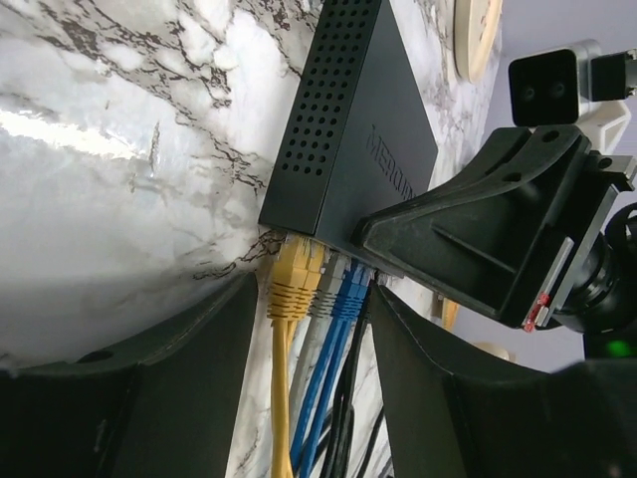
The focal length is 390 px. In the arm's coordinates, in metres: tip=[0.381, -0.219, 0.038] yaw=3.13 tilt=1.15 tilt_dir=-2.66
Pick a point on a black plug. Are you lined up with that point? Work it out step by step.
Black plug: pixel (613, 72)
Where the gripper would land if lowered straight down: (292, 289)
Gap right in the picture ≈ 0.153 m
Gap up in the picture ≈ 0.075 m
Picture right, in the arm's axes = (cos(yaw), sin(yaw)) = (cos(3.13), sin(3.13)) = (-1.000, 0.012)
Picture up, in the arm's axes = (-sin(yaw), cos(yaw)) = (-0.012, -1.000)
Move = gap right · picture right + gap up · picture up = 0.153 · (-1.000, 0.012) + 0.075 · (-0.012, -1.000) = (-0.154, -0.073) m
New position = tip + move = (0.381, -0.219) + (-0.154, -0.073) = (0.227, -0.292) m
Distance to move = √((-0.154)² + (-0.073)²) = 0.170 m
Lined up (within 0.02 m)? 0.170 ≥ 0.02, so no
